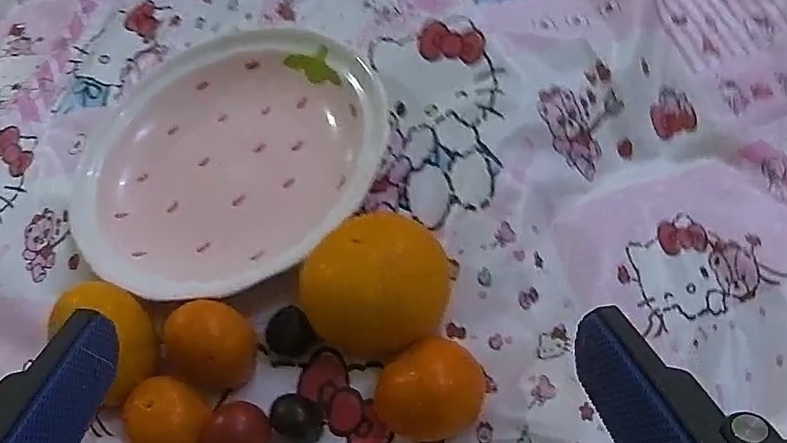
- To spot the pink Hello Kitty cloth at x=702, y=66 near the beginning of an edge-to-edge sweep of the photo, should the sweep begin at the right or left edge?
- Right
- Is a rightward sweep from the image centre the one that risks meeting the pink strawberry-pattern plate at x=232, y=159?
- No
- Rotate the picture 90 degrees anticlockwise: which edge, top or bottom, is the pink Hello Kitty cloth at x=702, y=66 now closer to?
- Top
